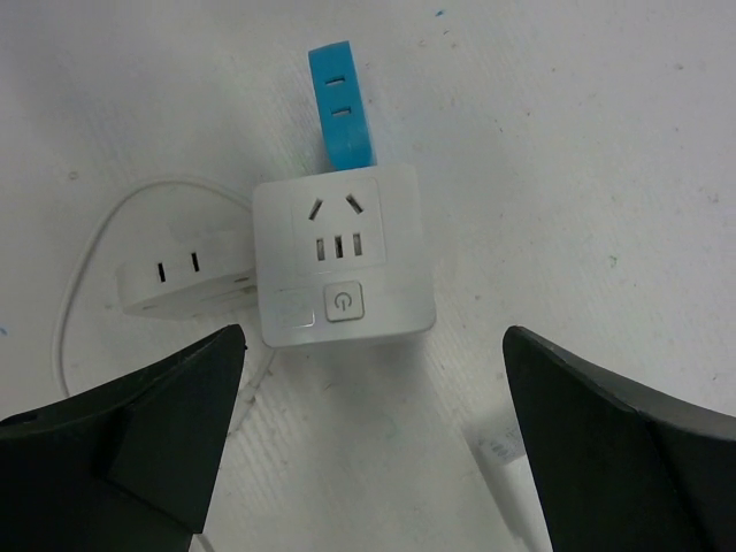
Prompt: If the white adapter at 184,276 were packed so it is in the same image column as the white socket cube at 342,255, would that mean pushing it left?
A. yes
B. no
Response: B. no

Prompt: A sideways reach starts at the white socket cube at 342,255 and ends at the white adapter at 184,276. Which image direction is that, left or right?
A. left
B. right
Response: A. left

